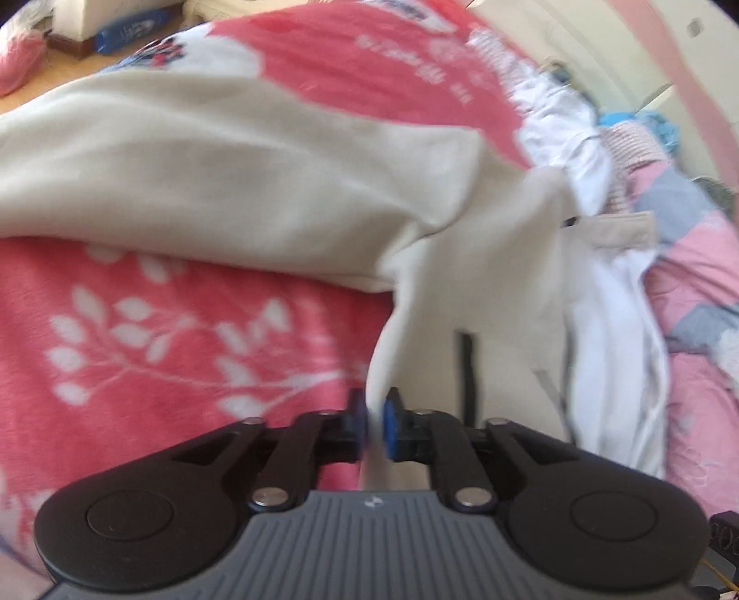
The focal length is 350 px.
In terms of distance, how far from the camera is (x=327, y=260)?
0.633 feet

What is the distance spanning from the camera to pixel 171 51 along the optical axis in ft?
0.682

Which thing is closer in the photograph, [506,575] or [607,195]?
[506,575]

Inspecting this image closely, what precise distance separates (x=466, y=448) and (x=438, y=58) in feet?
1.989

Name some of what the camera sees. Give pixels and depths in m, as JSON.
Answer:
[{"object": "cream zip jacket", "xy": [259, 184], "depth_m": 0.181}, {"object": "red bedspread", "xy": [153, 351], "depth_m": 0.149}]

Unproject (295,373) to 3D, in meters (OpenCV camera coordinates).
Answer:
(-0.042, 0.032, 0.186)

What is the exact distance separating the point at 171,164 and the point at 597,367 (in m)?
0.414

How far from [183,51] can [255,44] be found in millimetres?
79

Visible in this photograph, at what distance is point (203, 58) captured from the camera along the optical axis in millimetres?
223

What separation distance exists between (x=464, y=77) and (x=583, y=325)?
45.2 cm

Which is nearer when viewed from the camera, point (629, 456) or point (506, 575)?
point (506, 575)

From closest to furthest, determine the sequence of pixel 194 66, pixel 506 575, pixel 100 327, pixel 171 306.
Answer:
1. pixel 506 575
2. pixel 100 327
3. pixel 171 306
4. pixel 194 66

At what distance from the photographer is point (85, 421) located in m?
0.116

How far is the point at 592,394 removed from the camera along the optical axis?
0.974 ft

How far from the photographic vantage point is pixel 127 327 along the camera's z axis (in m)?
0.144

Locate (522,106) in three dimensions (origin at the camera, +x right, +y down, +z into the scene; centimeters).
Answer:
(28.8, -40.1, 53.1)

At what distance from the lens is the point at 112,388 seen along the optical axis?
0.428 ft

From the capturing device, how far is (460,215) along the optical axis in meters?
0.237
